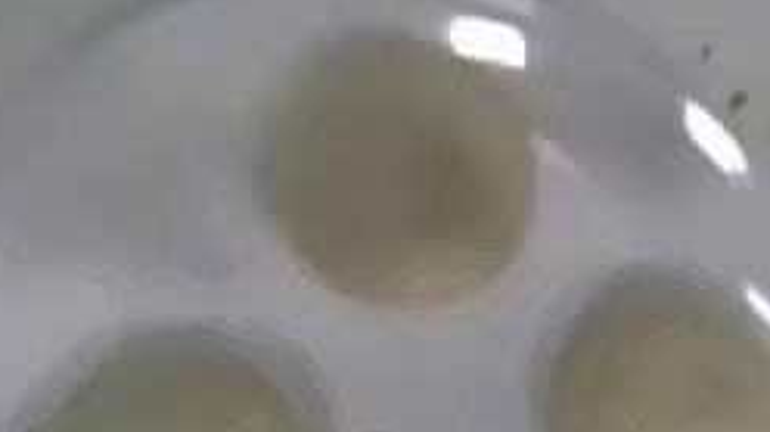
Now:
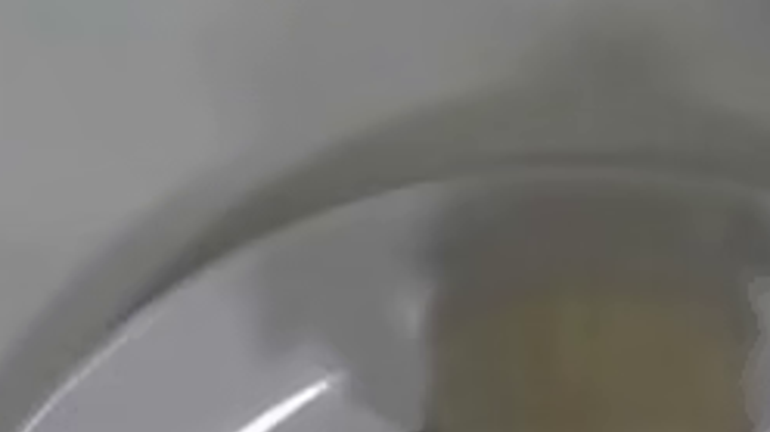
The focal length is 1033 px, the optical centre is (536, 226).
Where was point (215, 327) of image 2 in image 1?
[108, 84]
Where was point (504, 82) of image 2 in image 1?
out of view
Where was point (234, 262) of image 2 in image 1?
[123, 30]
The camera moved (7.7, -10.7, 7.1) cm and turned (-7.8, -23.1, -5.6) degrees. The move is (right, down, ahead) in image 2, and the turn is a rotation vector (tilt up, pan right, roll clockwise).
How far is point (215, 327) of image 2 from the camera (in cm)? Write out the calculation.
In image 1: (108, 84)
Lens distortion: small
Corrected for the turn = (108, 84) rotated by (7.8, 23.1, 5.6) degrees = (563, -68)
Shift in y = -68 − 327 = -395 px
Pixels from centre = -68 − 226 = -294 px
Depth = (focal length × move down − pixels from centre × move ahead) ÷ shift = (1033 × (-10.7) − (-294) × 7.1) ÷ (-395) = (-11053.1 − (-2087.4)) ÷ (-395) = -8965.7 ÷ (-395) = 22.7 cm
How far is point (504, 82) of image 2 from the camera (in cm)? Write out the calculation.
In image 1: out of view, so can't triangulate
Estimated depth ≈ 25.3 cm
